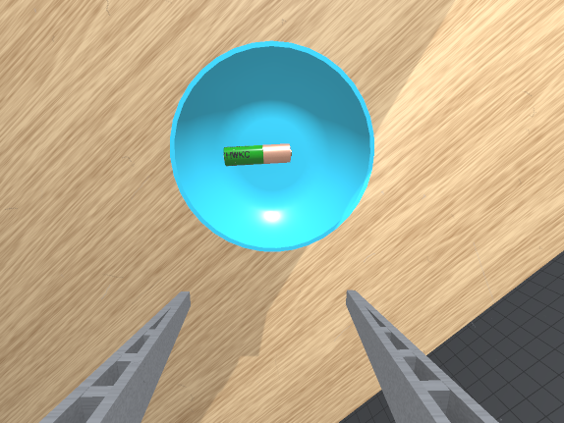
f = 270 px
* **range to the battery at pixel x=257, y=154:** 8.0in
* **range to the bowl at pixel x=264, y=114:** 8.3in
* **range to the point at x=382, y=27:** 8.3in
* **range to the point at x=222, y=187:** 8.4in
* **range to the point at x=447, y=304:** 10.4in
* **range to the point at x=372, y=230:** 9.5in
